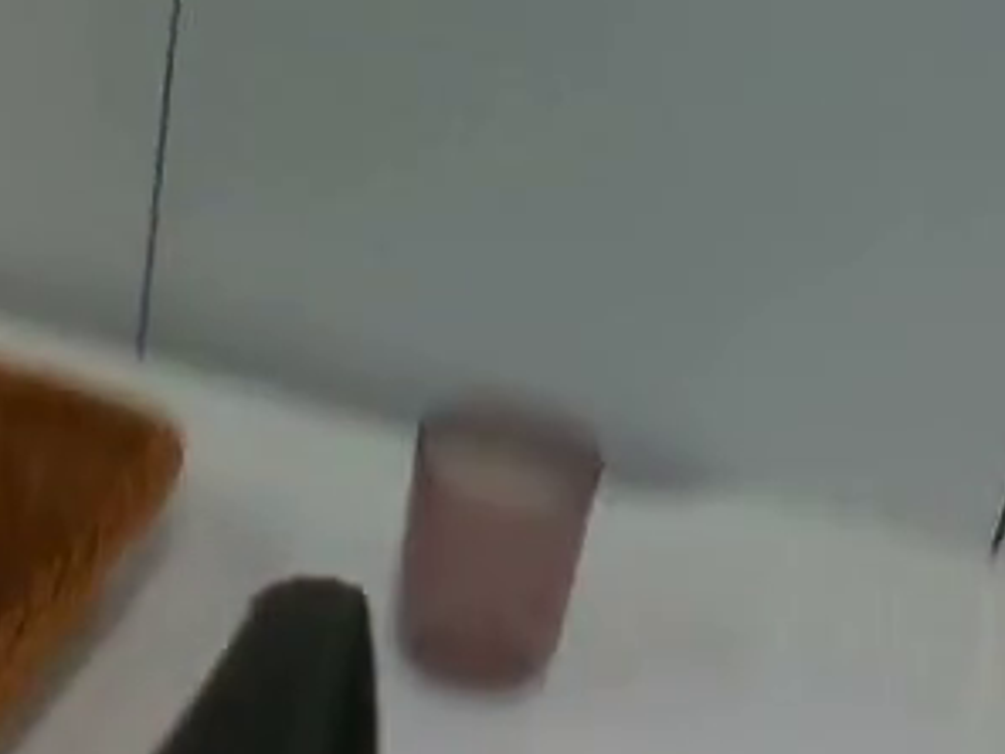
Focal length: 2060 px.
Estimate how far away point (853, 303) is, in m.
0.883
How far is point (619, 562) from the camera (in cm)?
86.0
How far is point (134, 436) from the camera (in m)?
0.789
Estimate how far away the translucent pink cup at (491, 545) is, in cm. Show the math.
Actual span ≈ 10.3 cm
Edges: (464, 685), (519, 408)
Apparent span = sqrt((519 - 464)^2 + (685 - 408)^2) = 282 px
Distance = focal length * actual span / apparent span = 2060 * 10.3 / 282 = 75.2 cm
